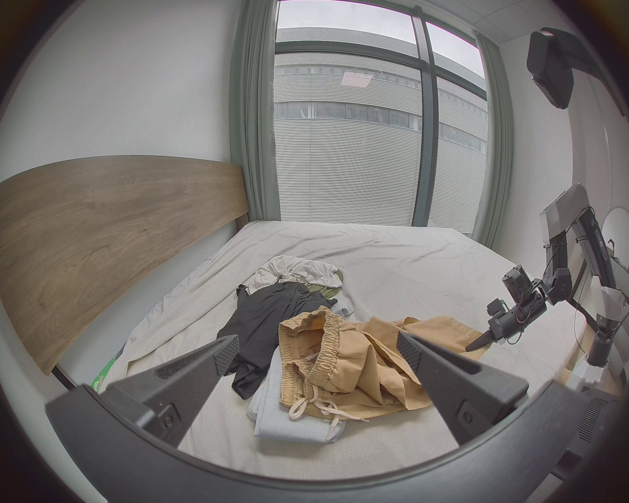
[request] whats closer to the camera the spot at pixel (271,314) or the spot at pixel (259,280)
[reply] spot at pixel (271,314)
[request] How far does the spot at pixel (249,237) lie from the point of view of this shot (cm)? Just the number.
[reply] 101
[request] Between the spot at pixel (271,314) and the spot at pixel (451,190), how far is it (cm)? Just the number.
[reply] 189
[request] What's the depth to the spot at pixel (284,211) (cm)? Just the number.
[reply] 147
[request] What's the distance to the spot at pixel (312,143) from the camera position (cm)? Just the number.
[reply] 128
